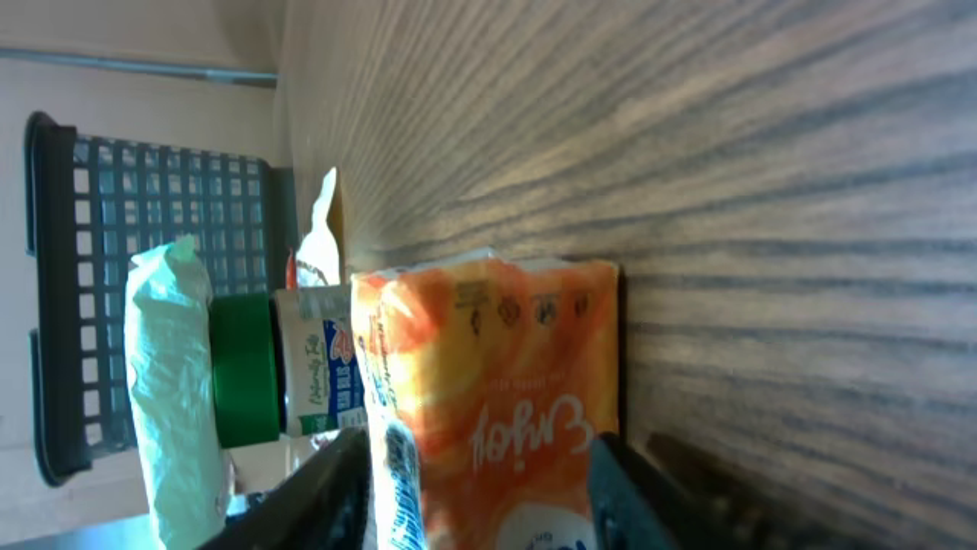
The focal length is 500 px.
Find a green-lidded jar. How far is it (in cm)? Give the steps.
Location: (283, 358)
Edge pixels: (277, 292), (292, 434)
Size in pixels = sqrt((292 - 277)**2 + (434 - 292)**2) = 143 px
True size ~ 5.9 cm
Depth = focal length * true size / size in pixels = 500 * 5.9 / 143 = 20.6 cm
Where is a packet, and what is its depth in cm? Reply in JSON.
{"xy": [486, 333], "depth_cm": 8.1}
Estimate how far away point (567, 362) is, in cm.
9.1
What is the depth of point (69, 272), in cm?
54.1
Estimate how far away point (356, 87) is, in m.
0.31
